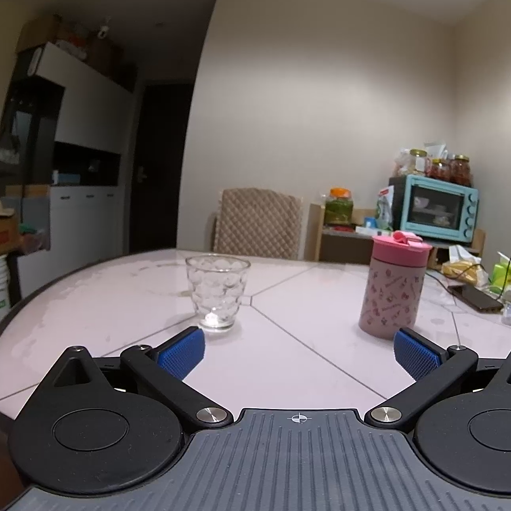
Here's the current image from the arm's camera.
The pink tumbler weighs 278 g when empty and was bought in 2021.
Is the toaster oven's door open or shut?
Shut
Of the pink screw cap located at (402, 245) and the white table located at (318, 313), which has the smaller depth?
pink screw cap
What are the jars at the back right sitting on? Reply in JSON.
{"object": "jars", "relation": "on", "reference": "blue toaster oven"}
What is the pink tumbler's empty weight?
The pink tumbler weighs 278 g when empty.
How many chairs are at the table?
There is one chair visible at the table.
